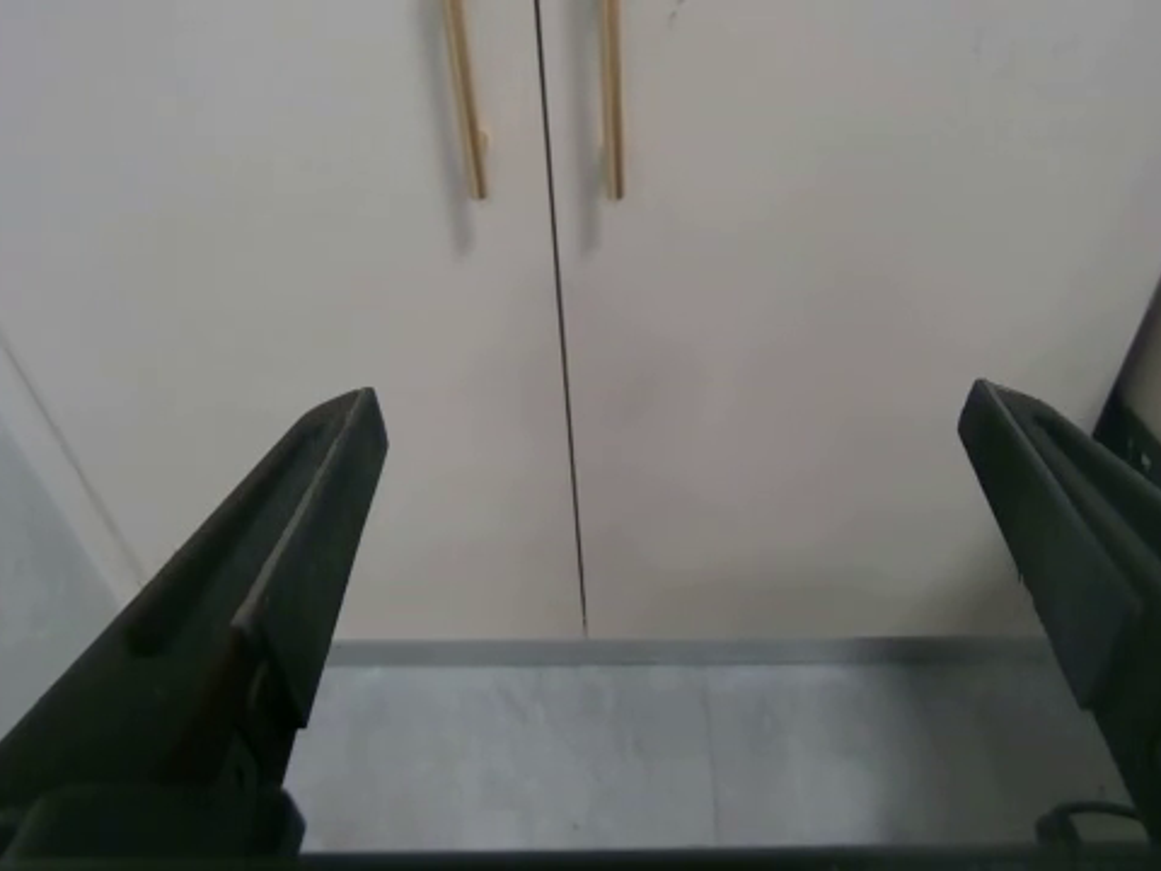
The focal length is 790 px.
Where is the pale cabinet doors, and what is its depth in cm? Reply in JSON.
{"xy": [818, 289], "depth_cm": 52.1}
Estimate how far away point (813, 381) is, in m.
0.57
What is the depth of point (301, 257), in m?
0.50
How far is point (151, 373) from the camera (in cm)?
55.3
